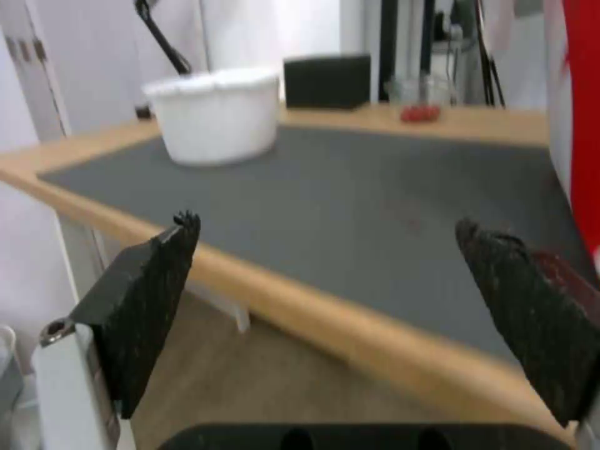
- Is the spot at pixel <172, 240> nearer the camera than the spot at pixel <310, 33> is? True or false?
- true
- Depth to the spot at pixel <549, 209>, please.
- approx. 305mm
- The spot at pixel <48, 54> and the spot at pixel <549, 209>: distance?
- approx. 1355mm
- What distance separates the spot at pixel <298, 289> from the spot at pixel <310, 33>?
- approx. 782mm
- What's the depth to the spot at pixel <73, 130>?
- approx. 1090mm
- If you stretched a string from the spot at pixel <107, 27> straight to the spot at pixel <73, 130>, how long would it be?
- approx. 320mm
- What distance separates the spot at pixel <107, 27> from the camera?
- approx. 1138mm
